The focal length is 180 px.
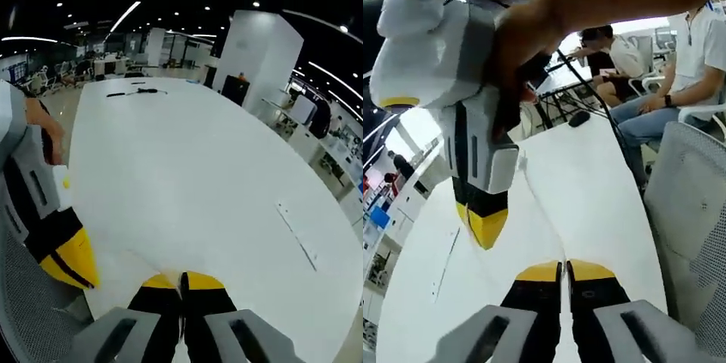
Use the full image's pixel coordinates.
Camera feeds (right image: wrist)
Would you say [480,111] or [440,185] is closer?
[480,111]

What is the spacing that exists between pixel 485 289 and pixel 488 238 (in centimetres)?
30.8

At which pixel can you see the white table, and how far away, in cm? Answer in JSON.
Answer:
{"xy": [582, 184], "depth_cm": 44.5}

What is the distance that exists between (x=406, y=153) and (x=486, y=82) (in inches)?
227.08

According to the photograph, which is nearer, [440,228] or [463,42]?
[463,42]

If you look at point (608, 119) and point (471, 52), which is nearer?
point (471, 52)

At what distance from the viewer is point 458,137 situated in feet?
0.426

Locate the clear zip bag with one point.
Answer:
[539,214]

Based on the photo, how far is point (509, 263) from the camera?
14.96 inches

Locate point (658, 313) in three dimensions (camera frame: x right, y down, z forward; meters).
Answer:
(0.040, 0.050, 0.043)

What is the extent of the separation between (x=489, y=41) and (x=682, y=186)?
0.284 metres

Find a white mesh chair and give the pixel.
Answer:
(719, 227)

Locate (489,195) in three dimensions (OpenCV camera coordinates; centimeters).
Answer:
(-4.0, 1.0, 12.7)

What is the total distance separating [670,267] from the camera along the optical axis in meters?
0.212

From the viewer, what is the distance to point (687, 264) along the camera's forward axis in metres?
0.180

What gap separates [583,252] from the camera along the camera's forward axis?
314 millimetres

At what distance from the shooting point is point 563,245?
0.349 meters

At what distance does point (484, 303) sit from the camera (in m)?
0.326

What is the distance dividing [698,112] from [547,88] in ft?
2.297

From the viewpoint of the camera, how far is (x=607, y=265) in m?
0.272
